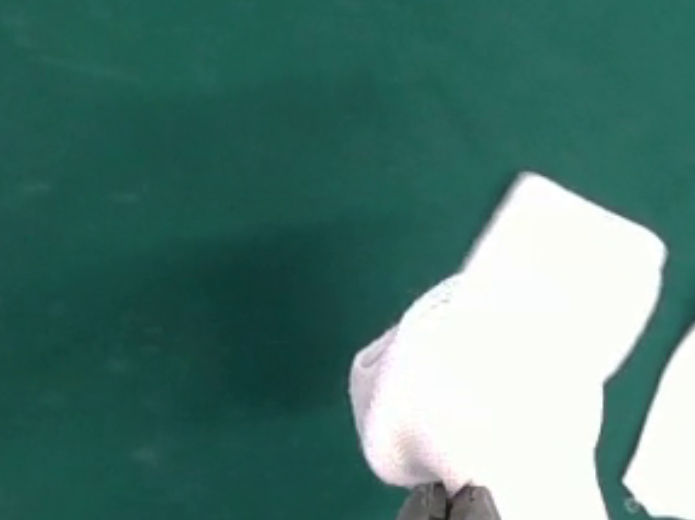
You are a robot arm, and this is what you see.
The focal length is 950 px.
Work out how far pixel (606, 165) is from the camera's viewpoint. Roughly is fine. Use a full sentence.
The camera sees pixel (606, 165) at a depth of 21 centimetres.

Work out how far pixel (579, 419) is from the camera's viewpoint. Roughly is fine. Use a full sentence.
The camera sees pixel (579, 419) at a depth of 15 centimetres.

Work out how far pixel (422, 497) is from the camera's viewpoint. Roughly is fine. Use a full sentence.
The camera sees pixel (422, 497) at a depth of 13 centimetres.

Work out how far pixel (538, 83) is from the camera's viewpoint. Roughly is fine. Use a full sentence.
The camera sees pixel (538, 83) at a depth of 20 centimetres.

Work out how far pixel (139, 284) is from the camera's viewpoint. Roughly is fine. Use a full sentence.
The camera sees pixel (139, 284) at a depth of 19 centimetres.

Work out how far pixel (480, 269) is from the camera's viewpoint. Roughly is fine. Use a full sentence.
The camera sees pixel (480, 269) at a depth of 21 centimetres.

